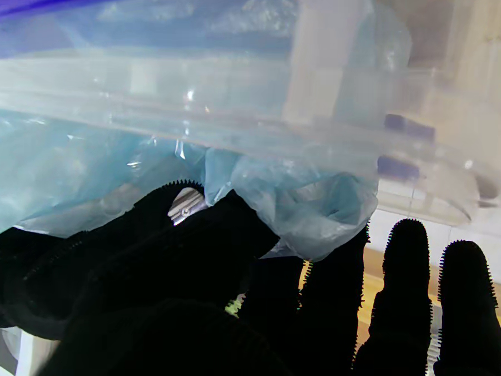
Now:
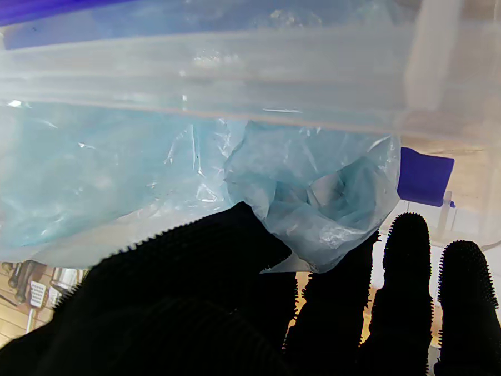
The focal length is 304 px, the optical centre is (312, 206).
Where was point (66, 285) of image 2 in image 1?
hidden
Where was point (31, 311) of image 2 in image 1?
hidden
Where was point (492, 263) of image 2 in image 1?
out of view
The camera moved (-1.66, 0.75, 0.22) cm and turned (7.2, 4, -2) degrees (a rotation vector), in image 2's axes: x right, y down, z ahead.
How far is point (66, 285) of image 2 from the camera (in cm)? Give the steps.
Match in image 1: hidden, so can't triangulate
Depth by eye: about 55.8 cm
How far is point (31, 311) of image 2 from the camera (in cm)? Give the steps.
Match in image 1: hidden, so can't triangulate
Depth by eye: about 57.3 cm
